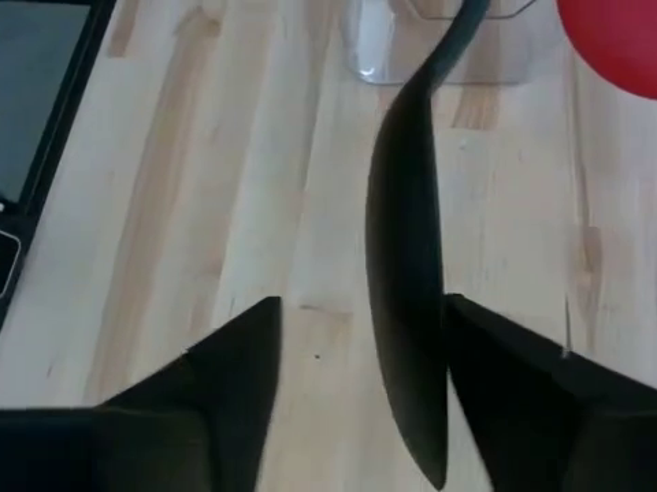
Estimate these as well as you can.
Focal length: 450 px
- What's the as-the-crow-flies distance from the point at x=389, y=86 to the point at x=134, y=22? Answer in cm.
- Approx. 22.1 centimetres
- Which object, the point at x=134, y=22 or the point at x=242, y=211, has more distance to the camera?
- The point at x=134, y=22
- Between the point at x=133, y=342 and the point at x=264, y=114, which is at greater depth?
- The point at x=264, y=114
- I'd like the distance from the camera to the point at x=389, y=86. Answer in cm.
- Approx. 33.3 centimetres
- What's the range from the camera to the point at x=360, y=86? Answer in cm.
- Approx. 33.5 centimetres
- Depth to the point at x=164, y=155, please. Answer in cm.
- Approx. 32.7 centimetres
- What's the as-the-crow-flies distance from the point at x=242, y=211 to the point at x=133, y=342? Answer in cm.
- Approx. 11.1 centimetres
